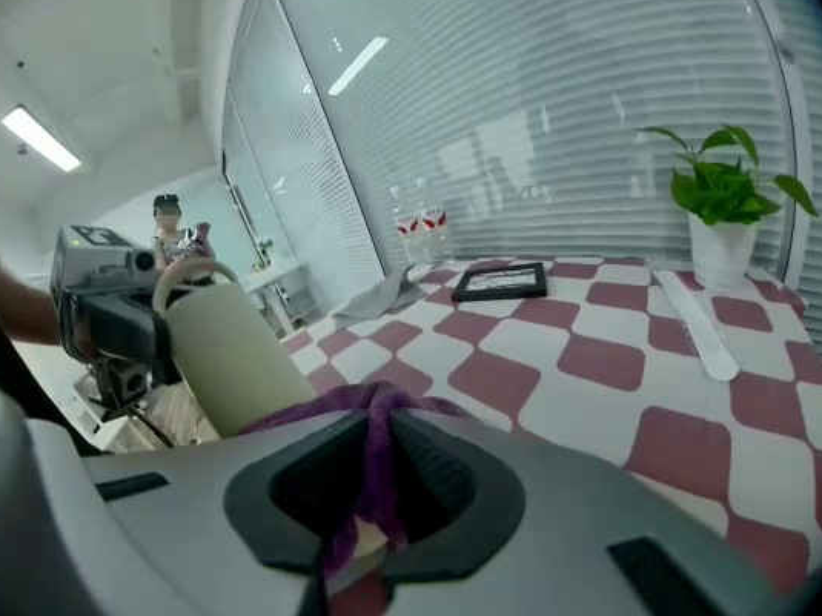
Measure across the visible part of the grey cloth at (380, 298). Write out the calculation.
Physical size ≈ 19.6 cm
Opposite edges: (336, 321), (412, 283)
Size in pixels = √((412 − 336)² + (321 − 283)²) = 85 px
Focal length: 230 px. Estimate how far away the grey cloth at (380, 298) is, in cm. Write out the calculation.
Depth = focal length × physical size ÷ size in pixels = 230 × 19.6 ÷ 85 = 53.0 cm
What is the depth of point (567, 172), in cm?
33.7
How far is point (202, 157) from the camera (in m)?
2.510
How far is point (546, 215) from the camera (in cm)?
40.8
